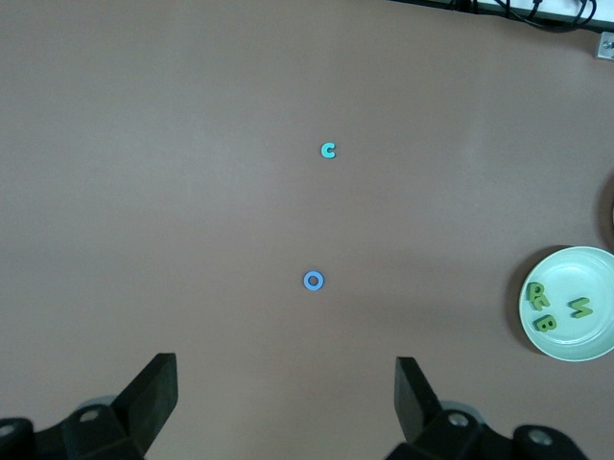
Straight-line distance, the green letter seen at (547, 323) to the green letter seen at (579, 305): 6.3 centimeters.
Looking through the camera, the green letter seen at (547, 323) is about 63.6 centimeters away.
